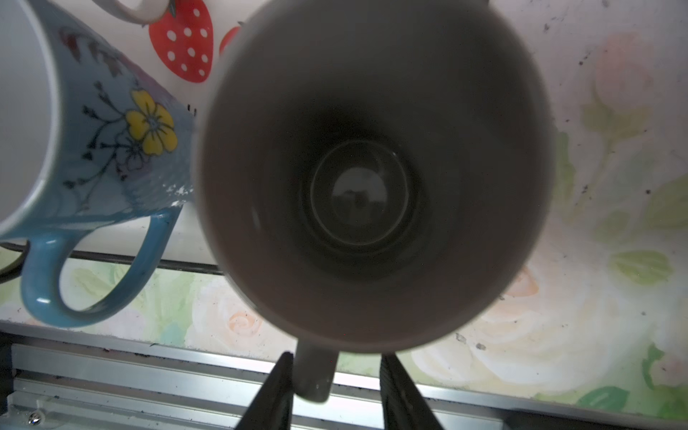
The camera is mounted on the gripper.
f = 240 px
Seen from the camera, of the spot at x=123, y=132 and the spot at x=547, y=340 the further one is the spot at x=547, y=340.
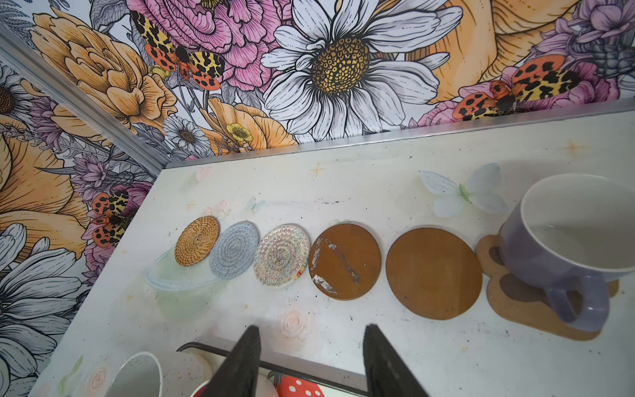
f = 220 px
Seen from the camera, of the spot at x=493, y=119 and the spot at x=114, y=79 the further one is the spot at x=114, y=79.
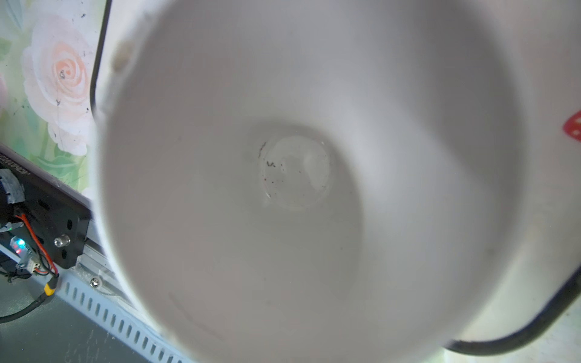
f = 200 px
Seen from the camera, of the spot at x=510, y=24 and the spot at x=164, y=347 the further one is the spot at x=164, y=347.
